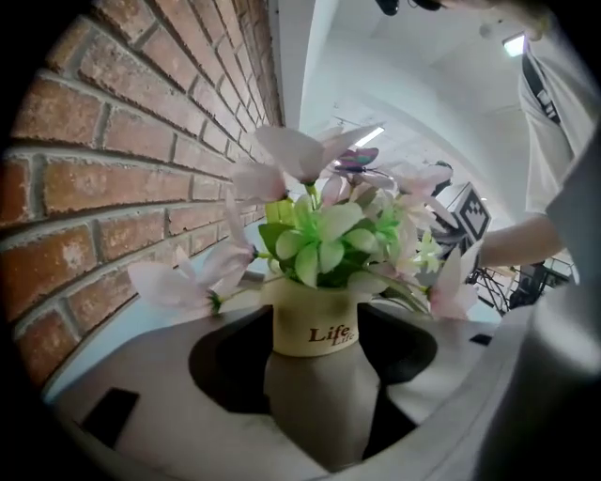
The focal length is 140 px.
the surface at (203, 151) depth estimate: 21.8 cm
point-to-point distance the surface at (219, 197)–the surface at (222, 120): 19.0 cm
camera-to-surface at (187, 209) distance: 21.5 cm
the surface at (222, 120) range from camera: 23.9 cm
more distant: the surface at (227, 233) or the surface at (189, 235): the surface at (227, 233)
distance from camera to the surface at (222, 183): 32.7 cm
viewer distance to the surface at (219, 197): 33.0 cm
